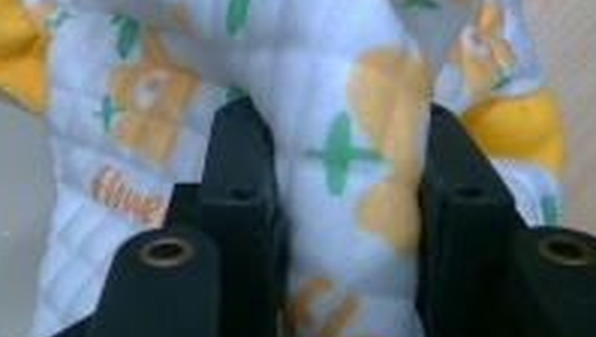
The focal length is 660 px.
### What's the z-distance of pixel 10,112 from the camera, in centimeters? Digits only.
34

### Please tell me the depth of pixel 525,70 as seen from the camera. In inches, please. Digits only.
6

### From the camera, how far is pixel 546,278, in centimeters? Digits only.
7

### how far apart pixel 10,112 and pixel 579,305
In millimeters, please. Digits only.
336

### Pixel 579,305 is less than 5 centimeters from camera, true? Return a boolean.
false

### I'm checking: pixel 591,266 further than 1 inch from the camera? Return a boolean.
true

